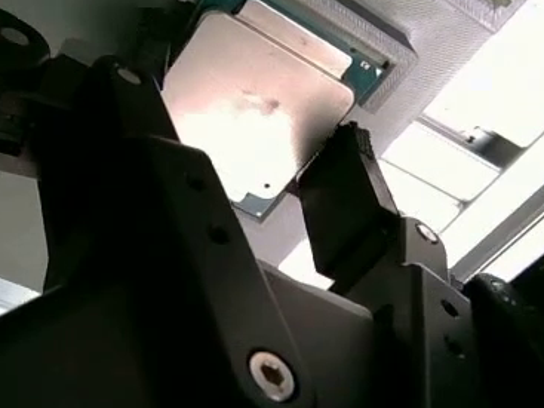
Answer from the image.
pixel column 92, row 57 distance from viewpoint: 120 millimetres
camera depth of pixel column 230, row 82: 138 millimetres
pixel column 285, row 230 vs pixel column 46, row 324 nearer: pixel column 46, row 324
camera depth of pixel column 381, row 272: 121 millimetres
